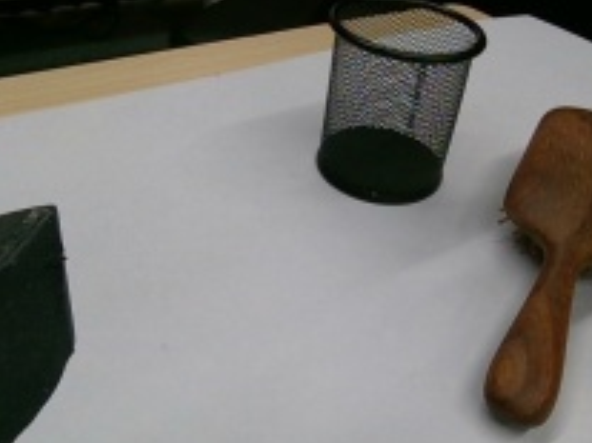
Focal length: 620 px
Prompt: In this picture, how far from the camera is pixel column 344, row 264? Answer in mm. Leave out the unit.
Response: 332

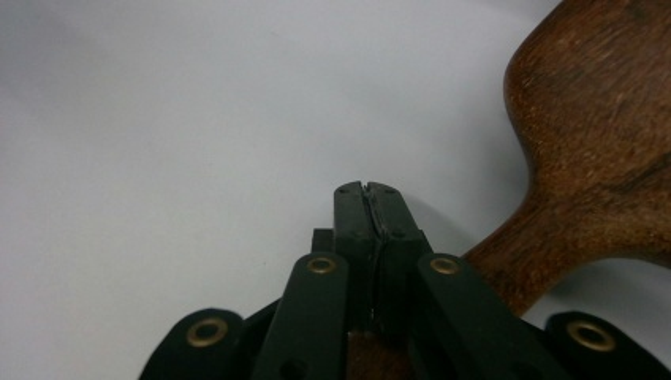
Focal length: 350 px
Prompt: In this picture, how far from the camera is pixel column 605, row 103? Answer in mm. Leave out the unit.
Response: 70

